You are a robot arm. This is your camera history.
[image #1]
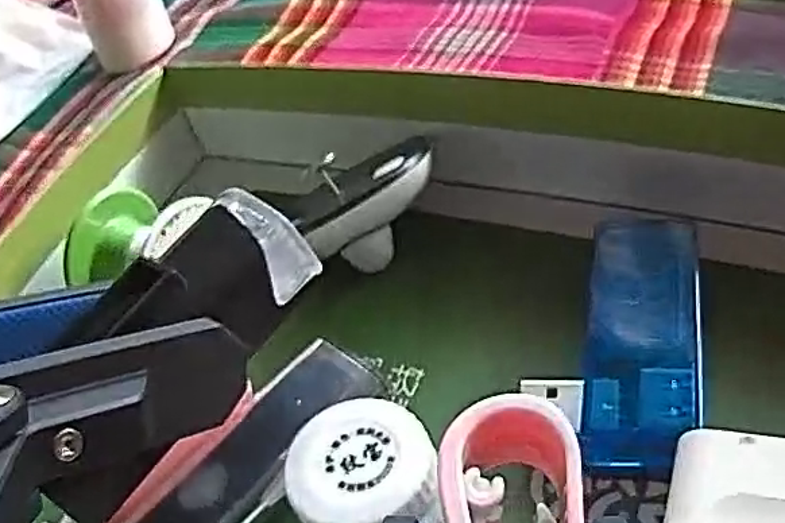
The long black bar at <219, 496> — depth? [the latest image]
The long black bar at <219, 496> appears at a camera distance of 15.2 centimeters.

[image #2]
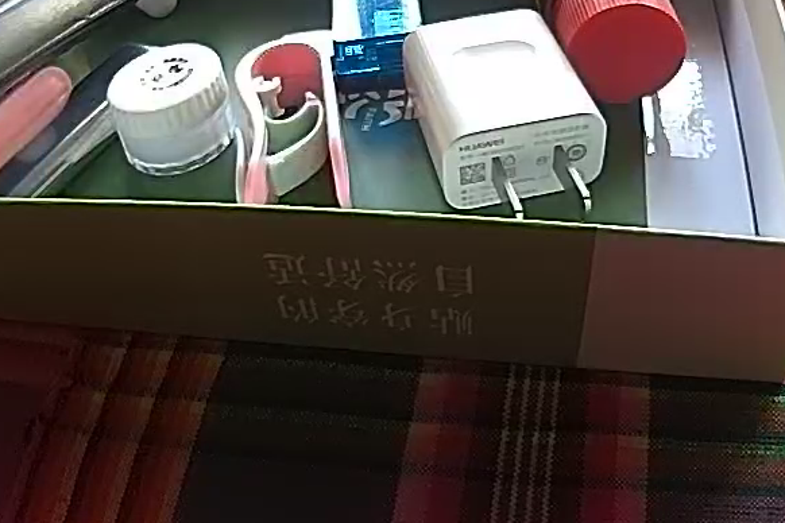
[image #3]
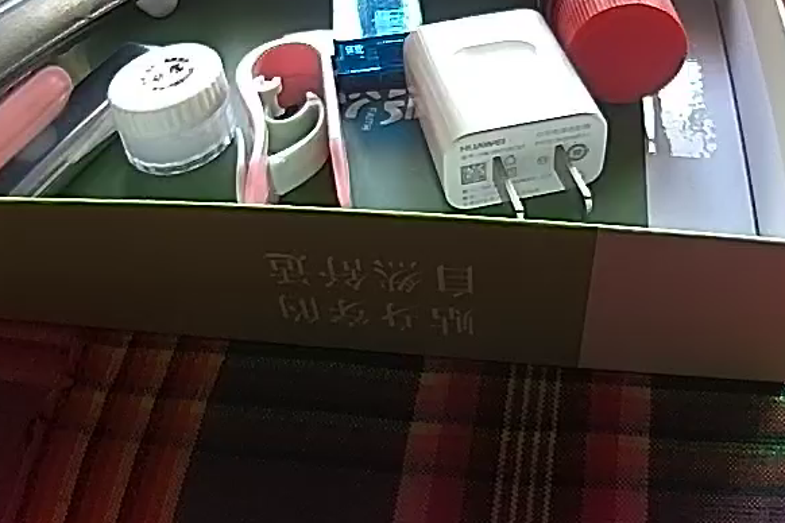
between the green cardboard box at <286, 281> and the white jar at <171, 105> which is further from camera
For the green cardboard box at <286, 281> versus the white jar at <171, 105>, the deeper object is the white jar.

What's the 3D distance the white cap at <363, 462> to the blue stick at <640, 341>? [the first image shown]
The blue stick at <640, 341> lies at a distance from the white cap at <363, 462> of about 5.4 centimeters.

